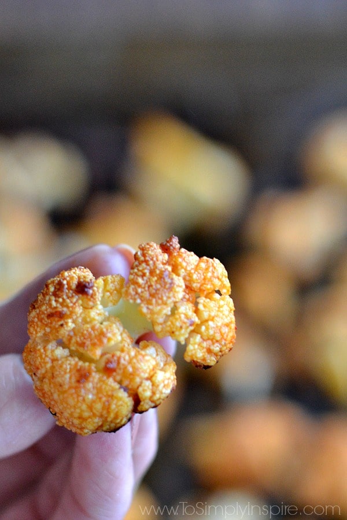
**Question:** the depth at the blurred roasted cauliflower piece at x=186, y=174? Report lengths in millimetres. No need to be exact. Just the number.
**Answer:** 244

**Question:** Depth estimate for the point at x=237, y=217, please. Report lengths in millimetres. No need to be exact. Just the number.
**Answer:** 244

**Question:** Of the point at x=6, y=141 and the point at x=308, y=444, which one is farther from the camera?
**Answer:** point at x=6, y=141

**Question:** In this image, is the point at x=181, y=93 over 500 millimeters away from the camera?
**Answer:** No.

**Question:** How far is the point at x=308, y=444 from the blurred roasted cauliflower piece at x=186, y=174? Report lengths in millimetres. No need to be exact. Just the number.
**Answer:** 94

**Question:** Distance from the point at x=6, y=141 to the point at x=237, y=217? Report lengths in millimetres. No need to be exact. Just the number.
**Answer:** 80

